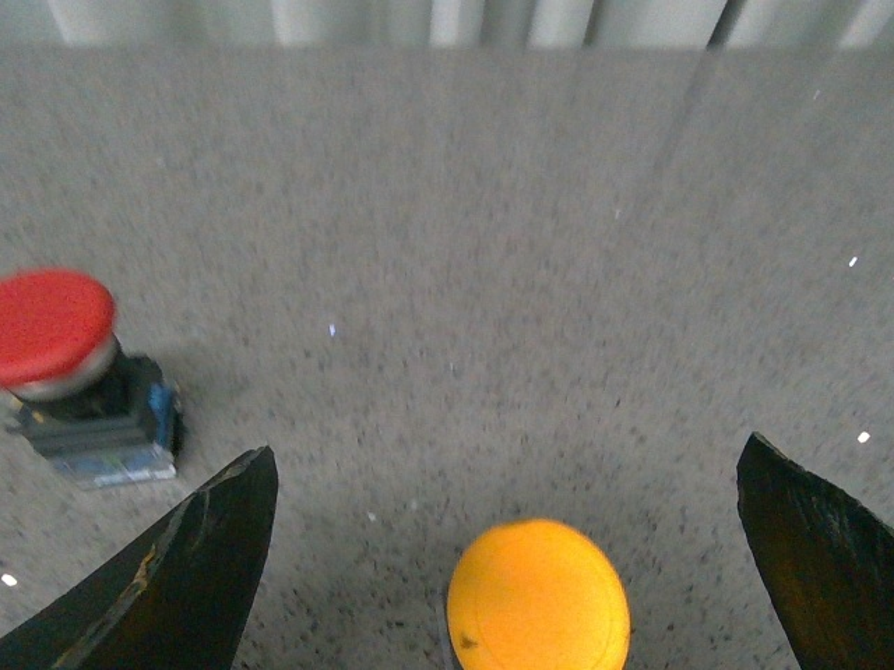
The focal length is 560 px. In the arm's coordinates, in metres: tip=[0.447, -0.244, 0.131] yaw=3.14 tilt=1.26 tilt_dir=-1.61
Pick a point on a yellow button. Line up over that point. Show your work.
Yellow button: at (535, 596)
Going straight down, the gripper lands at: (437, 611)
Offset right in the picture ≈ 0.013 m
Offset up in the picture ≈ -0.016 m, ignoring height (the point only appears above the landing spot because of the viewpoint)
Picture right, in the arm's axes = (cos(yaw), sin(yaw)) = (cos(3.14), sin(3.14)) = (-1.000, 0.002)
Picture up, in the arm's axes = (-sin(yaw), cos(yaw)) = (-0.002, -1.000)
Move = offset right × picture right + offset up × picture up = 0.013 × (-1.000, 0.002) + (-0.016) × (-0.002, -1.000) = (-0.013, 0.016) m
New position = tip + move = (0.447, -0.244) + (-0.013, 0.016) = (0.434, -0.228) m
Length of the move = √((-0.013)² + 0.016²) = 0.021 m
Already lined up (within 0.02 m)? 0.021 ≥ 0.02, so no
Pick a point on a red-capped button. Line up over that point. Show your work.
Red-capped button: at (57, 313)
Going straight down, the gripper lands at: (437, 611)
Offset right in the picture ≈ -0.106 m
Offset up in the picture ≈ 0.044 m
Picture right, in the arm's axes = (cos(yaw), sin(yaw)) = (cos(3.14), sin(3.14)) = (-1.000, 0.002)
Picture up, in the arm's axes = (-sin(yaw), cos(yaw)) = (-0.002, -1.000)
Move = offset right × picture right + offset up × picture up = -0.106 × (-1.000, 0.002) + 0.044 × (-0.002, -1.000) = (0.106, -0.044) m
New position = tip + move = (0.447, -0.244) + (0.106, -0.044) = (0.553, -0.288) m
Length of the move = √(0.106² + (-0.044)²) = 0.115 m
Already lined up (within 0.02 m)? 0.115 ≥ 0.02, so no
